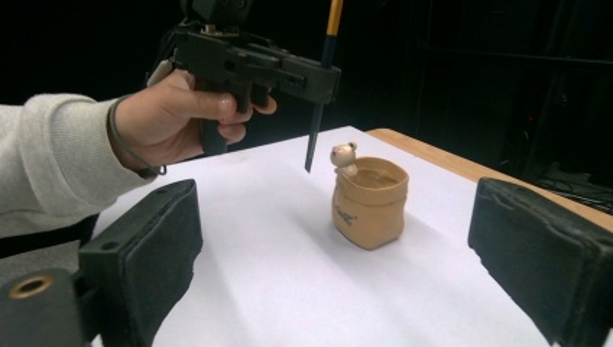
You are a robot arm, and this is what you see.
(1) From where the camera sits, does the surface at (542, 91) lie nearer than the surface at (470, 320)? Return a boolean.
Solution: False
(2) What is the distance between the camera and the surface at (172, 217)?
Solution: About 3.1 inches
(3) In the actual world, the surface at (602, 126) is how far from the surface at (75, 75)?
Solution: About 86.8 inches
